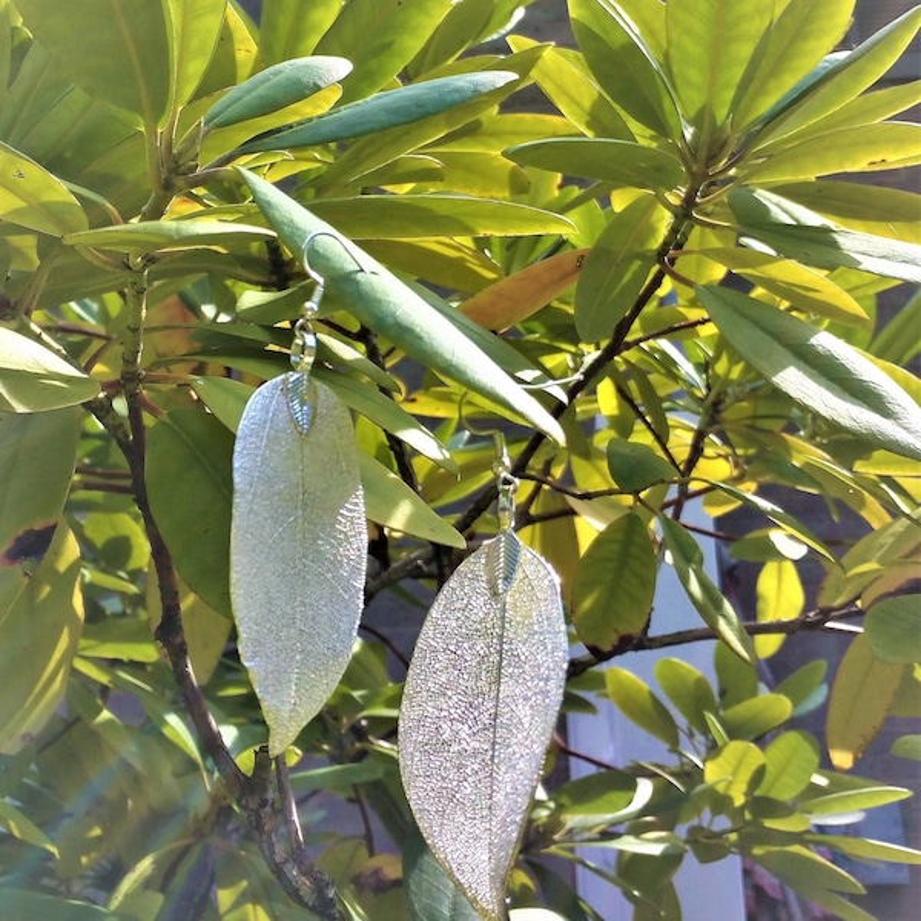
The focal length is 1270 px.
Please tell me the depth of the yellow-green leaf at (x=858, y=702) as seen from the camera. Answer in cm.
38.9 centimeters
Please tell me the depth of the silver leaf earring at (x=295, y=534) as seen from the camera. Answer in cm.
20.4 centimeters
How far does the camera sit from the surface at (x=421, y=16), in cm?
28.3 centimeters
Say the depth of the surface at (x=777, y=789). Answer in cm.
40.5 centimeters
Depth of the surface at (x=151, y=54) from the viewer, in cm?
23.9 centimeters
